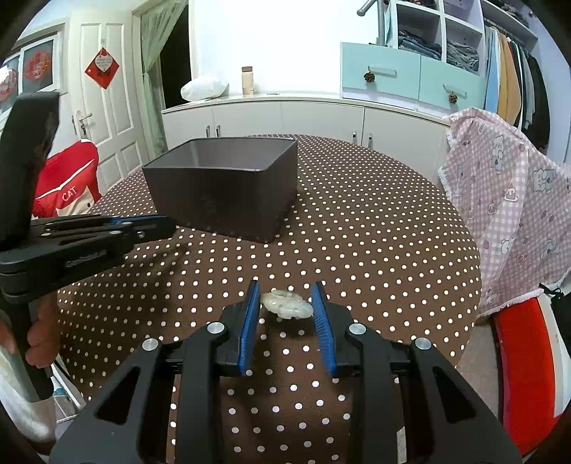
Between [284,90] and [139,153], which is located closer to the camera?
[284,90]

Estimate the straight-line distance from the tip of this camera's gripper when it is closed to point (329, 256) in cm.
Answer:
6.3

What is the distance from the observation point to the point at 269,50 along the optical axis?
1065 millimetres

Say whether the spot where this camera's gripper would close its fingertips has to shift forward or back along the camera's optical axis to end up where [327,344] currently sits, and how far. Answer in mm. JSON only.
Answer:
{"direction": "back", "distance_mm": 55}

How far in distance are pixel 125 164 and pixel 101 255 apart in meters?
2.187

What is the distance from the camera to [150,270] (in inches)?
6.57

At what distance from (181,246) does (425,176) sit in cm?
104.1

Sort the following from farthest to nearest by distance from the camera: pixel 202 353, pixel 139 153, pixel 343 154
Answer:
1. pixel 139 153
2. pixel 343 154
3. pixel 202 353

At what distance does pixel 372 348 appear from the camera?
0.211ft

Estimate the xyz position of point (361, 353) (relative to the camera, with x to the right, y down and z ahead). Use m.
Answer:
(0.026, 0.042, 0.064)

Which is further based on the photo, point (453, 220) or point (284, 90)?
point (284, 90)

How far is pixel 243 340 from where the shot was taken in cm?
7.3

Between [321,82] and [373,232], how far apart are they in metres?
1.320

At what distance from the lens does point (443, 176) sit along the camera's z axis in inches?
30.96

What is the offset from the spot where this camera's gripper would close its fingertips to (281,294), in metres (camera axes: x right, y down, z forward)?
(-0.003, 0.001, 0.002)

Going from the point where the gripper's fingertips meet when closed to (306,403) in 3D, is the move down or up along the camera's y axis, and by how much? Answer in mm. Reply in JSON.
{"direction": "down", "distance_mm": 55}

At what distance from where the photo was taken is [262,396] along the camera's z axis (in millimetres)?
96

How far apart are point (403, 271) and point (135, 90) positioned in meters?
2.523

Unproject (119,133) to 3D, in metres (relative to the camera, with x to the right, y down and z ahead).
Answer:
(-1.515, -0.911, 1.444)

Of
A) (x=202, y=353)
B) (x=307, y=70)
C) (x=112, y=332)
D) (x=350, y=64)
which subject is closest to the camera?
(x=202, y=353)

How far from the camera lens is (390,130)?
800 millimetres

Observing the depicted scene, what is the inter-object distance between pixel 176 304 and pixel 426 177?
3.525 ft

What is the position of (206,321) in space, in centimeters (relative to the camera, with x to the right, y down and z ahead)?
(-5.3, 5.9, 13.4)

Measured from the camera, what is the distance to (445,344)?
0.350ft

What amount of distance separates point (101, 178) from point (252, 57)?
1523 mm

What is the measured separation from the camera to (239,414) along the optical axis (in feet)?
0.284

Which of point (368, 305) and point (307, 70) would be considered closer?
point (368, 305)
